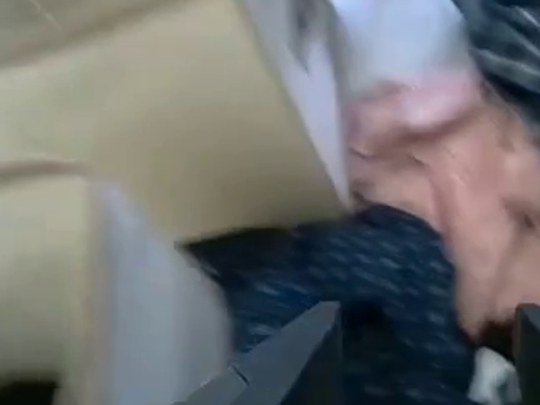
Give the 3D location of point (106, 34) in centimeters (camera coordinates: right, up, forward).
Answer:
(-7.3, 7.6, 26.9)

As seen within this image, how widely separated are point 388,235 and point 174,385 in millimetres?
149

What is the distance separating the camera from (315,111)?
1.130 feet

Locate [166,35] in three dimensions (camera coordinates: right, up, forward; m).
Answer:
(-0.046, 0.077, 0.268)

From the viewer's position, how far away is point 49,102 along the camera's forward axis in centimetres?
30.0

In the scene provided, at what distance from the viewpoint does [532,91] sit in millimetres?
273

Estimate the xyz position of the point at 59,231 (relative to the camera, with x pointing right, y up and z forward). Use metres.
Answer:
(-0.090, -0.013, 0.255)

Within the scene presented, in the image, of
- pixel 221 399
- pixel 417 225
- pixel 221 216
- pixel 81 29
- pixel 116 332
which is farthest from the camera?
pixel 221 216

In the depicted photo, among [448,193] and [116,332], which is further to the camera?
[448,193]

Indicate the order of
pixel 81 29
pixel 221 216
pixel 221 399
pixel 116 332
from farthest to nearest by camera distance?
pixel 221 216, pixel 81 29, pixel 116 332, pixel 221 399

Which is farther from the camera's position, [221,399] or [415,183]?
[415,183]

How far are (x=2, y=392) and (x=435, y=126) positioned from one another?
1.082ft

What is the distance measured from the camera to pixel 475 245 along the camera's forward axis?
0.311 metres

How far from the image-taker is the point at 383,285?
10.47 inches

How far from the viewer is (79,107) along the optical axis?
0.992ft

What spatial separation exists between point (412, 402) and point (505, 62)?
0.175 metres

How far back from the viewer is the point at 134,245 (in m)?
0.215

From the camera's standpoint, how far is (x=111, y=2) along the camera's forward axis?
263 mm

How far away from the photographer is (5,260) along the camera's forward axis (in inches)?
10.75

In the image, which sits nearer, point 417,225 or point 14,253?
point 14,253

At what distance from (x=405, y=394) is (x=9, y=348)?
0.232 metres

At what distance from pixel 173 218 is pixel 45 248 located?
123mm

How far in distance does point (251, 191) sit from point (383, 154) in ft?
0.316
